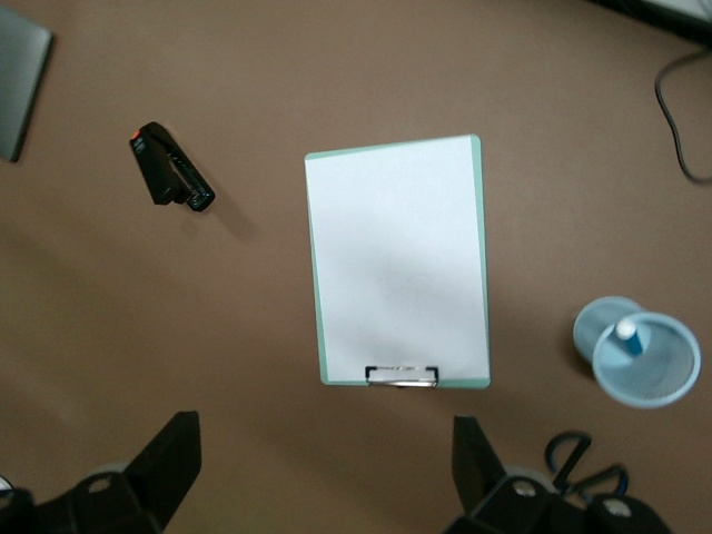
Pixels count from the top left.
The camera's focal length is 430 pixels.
**Question:** Which is farther away in this picture, pixel (653, 334) or pixel (418, 472)?
**Answer:** Pixel (418, 472).

**Question:** Camera distance of pixel (363, 462)?
**Answer:** Around 0.588 m.

**Question:** Depth of pixel (211, 495) from the viewer?
**Answer:** Around 0.654 m.

**Question:** Ranking pixel (526, 512) and pixel (154, 209) by distance from the camera, which comes out farther?
**Answer:** Pixel (154, 209).

**Question:** What distance separates pixel (641, 86) from pixel (526, 512)?
**Answer:** Around 0.526 m.

**Question:** How far is it from pixel (363, 462) over to pixel (653, 334)?
**Answer:** Around 0.392 m.

**Question:** From where this photo was taken, how far away is pixel (641, 86)?
**Answer:** Around 0.467 m.

**Question:** How far from pixel (154, 209) is pixel (418, 472)?
**Answer:** Around 0.526 m.

